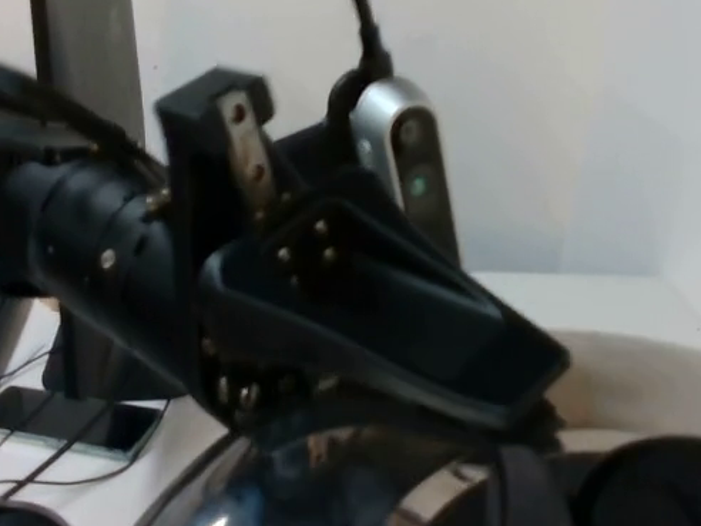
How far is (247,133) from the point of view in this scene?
184 millimetres

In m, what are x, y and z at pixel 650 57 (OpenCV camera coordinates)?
(0.357, -0.245, 1.047)

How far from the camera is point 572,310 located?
42.43 inches

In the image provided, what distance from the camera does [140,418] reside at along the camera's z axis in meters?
0.805

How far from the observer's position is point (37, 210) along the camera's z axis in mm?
244

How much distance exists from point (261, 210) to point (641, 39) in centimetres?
97.9

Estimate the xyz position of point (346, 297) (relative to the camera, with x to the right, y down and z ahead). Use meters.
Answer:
(-0.001, 0.007, 0.178)

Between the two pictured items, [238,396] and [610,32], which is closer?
[238,396]

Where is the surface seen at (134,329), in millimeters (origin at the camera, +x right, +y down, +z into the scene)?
(-55, 17, 219)

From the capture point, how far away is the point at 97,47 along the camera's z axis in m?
0.743

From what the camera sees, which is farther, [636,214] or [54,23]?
[636,214]

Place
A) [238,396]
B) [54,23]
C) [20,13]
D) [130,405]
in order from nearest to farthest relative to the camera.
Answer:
1. [238,396]
2. [54,23]
3. [130,405]
4. [20,13]

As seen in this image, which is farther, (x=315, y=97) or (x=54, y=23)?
(x=315, y=97)

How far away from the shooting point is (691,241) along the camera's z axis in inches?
40.98

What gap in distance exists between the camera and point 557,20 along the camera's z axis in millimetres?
1086

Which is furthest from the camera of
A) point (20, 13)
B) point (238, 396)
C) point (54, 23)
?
point (20, 13)

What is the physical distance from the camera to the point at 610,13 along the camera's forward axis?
1.129m

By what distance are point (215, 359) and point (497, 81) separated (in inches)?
38.17

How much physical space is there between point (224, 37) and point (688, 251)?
0.618 metres

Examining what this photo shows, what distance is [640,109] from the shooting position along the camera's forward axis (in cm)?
108.5

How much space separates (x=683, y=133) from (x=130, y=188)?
915 mm

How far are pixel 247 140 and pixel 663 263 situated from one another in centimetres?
101.5

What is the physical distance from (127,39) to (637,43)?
60.5 cm
